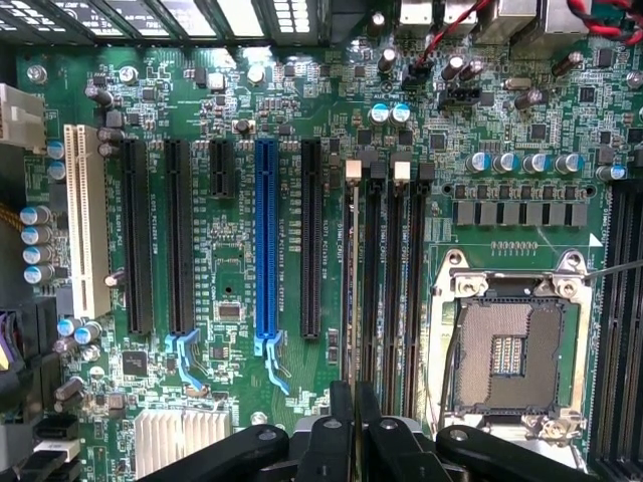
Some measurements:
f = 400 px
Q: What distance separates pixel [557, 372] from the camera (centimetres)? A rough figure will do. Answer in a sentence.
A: I'd say 19 cm.
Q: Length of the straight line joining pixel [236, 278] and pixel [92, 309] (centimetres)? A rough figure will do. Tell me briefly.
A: Estimated: 6 cm.
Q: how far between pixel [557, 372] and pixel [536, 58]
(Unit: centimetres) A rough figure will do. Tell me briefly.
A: About 15 cm, straight-line.
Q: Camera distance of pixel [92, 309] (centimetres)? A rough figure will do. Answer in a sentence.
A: Pixel [92, 309] sits about 18 cm away.
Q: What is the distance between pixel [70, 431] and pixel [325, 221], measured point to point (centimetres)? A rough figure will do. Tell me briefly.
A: Best guess: 16 cm.
